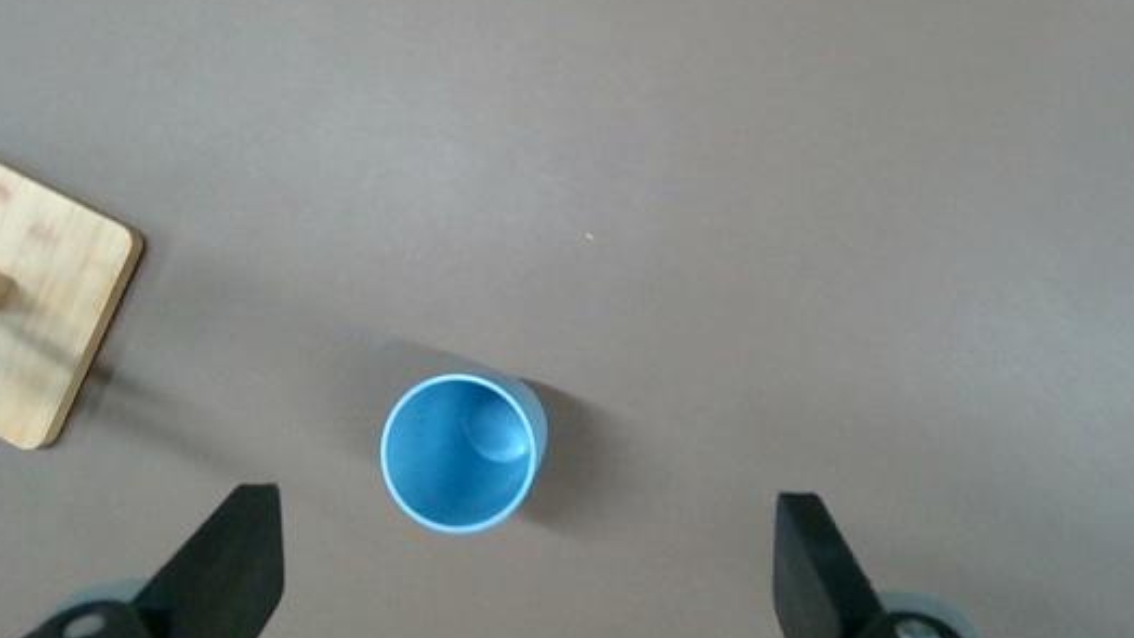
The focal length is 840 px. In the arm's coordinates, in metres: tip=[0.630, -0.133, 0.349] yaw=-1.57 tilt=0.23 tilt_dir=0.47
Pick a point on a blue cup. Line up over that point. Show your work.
Blue cup: at (459, 453)
Where the gripper would land: (631, 391)
Gap right in the picture ≈ -0.103 m
Gap up in the picture ≈ -0.034 m
Picture right, in the arm's axes = (cos(yaw), sin(yaw)) = (cos(-1.57), sin(-1.57)) = (0.001, -1.000)
Picture up, in the arm's axes = (-sin(yaw), cos(yaw)) = (1.000, 0.001)
Move = gap right × picture right + gap up × picture up = -0.103 × (0.001, -1.000) + (-0.034) × (1.000, 0.001) = (-0.034, 0.103) m
Goal = tip + move = (0.630, -0.133) + (-0.034, 0.103) = (0.596, -0.030) m
Length of the move = √((-0.034)² + 0.103²) = 0.108 m
Already lined up (within 0.02 m)? 0.108 ≥ 0.02, so no
